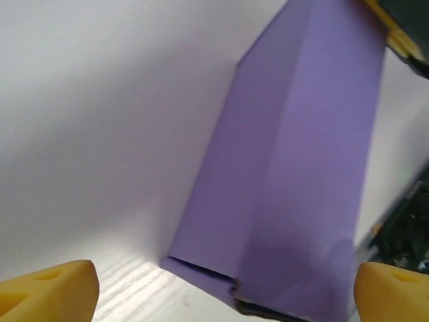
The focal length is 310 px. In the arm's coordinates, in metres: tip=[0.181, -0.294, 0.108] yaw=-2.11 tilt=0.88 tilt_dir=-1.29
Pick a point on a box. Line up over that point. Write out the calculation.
Box: pixel (291, 171)
Going straight down, the gripper lands at: (233, 276)
Offset right in the image ≈ 0.019 m
Offset up in the image ≈ 0.033 m
Image right, in the arm's axes = (cos(yaw), sin(yaw)) = (cos(-2.11), sin(-2.11)) = (-0.513, -0.858)
Image up, in the arm's axes = (-sin(yaw), cos(yaw)) = (0.858, -0.513)
Move = offset right × image right + offset up × image up = 0.019 × (-0.513, -0.858) + 0.033 × (0.858, -0.513) = (0.019, -0.033) m
Goal = tip + move = (0.181, -0.294) + (0.019, -0.033) = (0.200, -0.327) m
Length of the move = √(0.019² + (-0.033)²) = 0.038 m
Lined up to begin with (within 0.02 m)? 0.038 ≥ 0.02, so no
